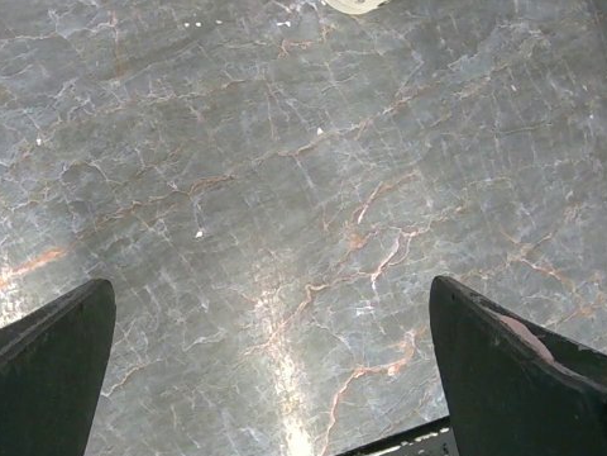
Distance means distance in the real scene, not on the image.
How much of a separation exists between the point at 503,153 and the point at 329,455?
25.4 cm

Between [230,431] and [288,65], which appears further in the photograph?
[288,65]

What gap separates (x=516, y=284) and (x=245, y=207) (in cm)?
21.9

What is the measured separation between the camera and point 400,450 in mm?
380

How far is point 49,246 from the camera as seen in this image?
0.306m

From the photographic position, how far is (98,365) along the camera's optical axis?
132mm

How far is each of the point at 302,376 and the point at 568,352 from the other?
0.909 ft

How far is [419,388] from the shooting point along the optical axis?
388mm

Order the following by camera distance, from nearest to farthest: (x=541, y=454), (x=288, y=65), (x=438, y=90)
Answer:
(x=541, y=454)
(x=288, y=65)
(x=438, y=90)

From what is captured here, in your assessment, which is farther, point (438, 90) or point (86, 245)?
point (438, 90)

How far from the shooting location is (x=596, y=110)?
46.0 centimetres

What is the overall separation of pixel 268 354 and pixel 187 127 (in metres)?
0.152

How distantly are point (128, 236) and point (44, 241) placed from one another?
4.6 cm

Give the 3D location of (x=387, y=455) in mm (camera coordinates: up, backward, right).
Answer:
(-155, -376, 57)

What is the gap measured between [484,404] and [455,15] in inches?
14.48

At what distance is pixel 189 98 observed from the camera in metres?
0.339

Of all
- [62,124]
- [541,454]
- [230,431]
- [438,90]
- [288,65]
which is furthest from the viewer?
[438,90]

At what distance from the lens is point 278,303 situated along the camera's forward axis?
0.354 meters

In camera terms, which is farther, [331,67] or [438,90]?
[438,90]

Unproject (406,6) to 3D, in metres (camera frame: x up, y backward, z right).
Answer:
(0.161, -0.399, 0.074)

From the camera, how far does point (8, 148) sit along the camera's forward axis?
30.0 centimetres

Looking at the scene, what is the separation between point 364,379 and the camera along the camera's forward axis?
0.373 metres

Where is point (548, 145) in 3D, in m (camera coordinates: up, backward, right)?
(0.066, -0.440, 0.193)
